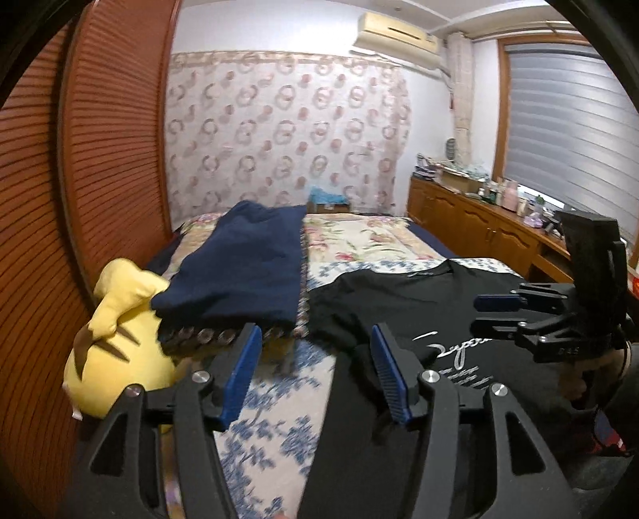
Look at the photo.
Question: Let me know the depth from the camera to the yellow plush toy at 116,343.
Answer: Approximately 0.31 metres.

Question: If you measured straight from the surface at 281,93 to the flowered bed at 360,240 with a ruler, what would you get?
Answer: Approximately 1.44 metres.

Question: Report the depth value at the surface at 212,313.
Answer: Approximately 0.22 metres.

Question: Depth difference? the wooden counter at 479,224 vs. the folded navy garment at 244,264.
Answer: Approximately 1.18 metres.

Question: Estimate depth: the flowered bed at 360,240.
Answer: Approximately 1.27 metres.

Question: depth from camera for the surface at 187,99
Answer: Approximately 1.47 metres.

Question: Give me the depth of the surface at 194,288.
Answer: Approximately 0.24 metres.

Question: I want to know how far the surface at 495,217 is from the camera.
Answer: Approximately 1.32 metres.

